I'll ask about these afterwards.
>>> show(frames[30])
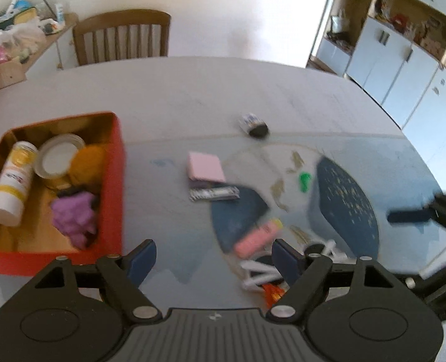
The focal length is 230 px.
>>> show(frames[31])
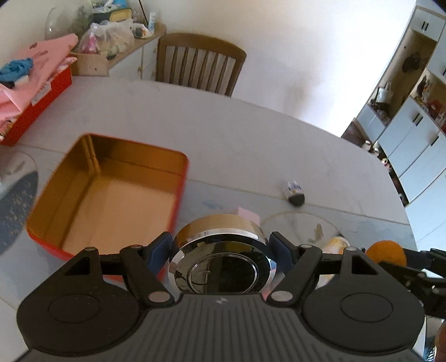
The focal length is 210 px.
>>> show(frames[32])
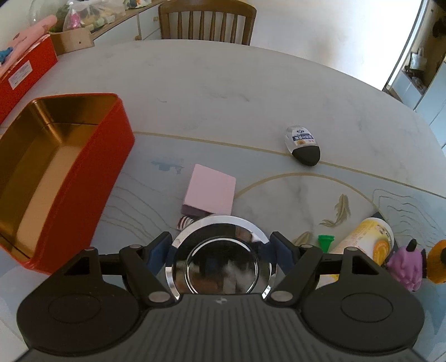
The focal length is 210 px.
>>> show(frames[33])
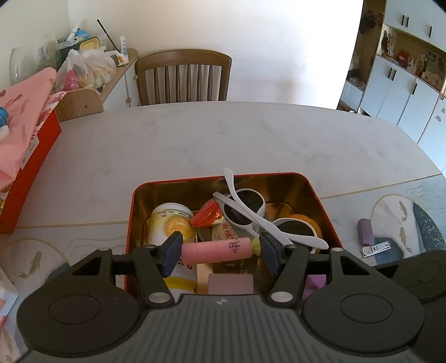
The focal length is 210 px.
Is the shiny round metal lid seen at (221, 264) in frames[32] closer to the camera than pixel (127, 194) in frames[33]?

yep

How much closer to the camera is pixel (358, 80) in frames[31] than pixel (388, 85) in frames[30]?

76.8cm

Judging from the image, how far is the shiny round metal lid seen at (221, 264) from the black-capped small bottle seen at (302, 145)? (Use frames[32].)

16.3cm

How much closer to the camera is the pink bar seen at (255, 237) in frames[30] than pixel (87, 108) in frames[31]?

15.8cm

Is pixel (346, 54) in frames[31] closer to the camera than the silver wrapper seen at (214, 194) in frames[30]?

nope

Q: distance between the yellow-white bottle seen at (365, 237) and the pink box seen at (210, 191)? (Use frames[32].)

14.1cm

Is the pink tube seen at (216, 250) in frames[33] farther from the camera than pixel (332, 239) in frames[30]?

nope

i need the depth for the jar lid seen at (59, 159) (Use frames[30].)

24.0cm

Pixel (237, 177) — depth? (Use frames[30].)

30.2cm

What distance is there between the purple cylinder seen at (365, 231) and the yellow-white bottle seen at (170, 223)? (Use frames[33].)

24.5cm

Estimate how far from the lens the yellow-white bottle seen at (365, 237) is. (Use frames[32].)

14.0cm

